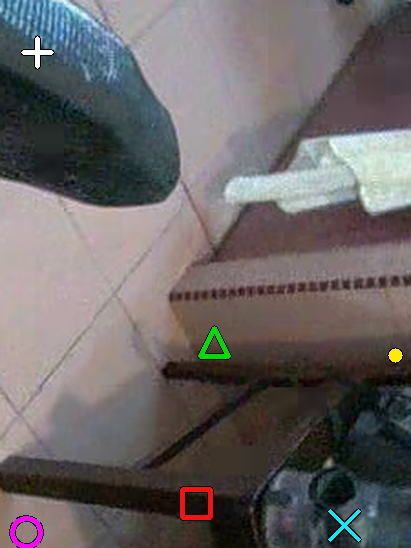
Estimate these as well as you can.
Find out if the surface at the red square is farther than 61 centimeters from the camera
yes
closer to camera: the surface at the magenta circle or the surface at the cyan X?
surface at the cyan X
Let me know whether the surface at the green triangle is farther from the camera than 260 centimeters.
no
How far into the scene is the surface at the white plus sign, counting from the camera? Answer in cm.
7
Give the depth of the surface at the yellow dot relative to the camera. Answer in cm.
111
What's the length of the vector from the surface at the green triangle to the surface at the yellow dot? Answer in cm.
31
